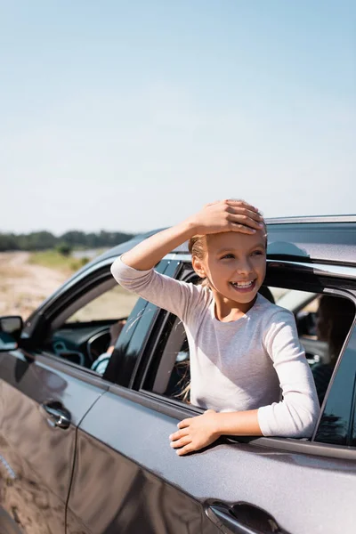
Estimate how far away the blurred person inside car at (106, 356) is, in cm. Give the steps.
Endpoints: (122, 319), (98, 374)
Physical span: about 30.7 cm
Span in pixels = sqrt((122 - 98)^2 + (374 - 319)^2) = 60 px
Focal length: about 580 px
Distance from the camera = focal length * physical span / span in pixels = 580 * 30.7 / 60 = 296.8 cm
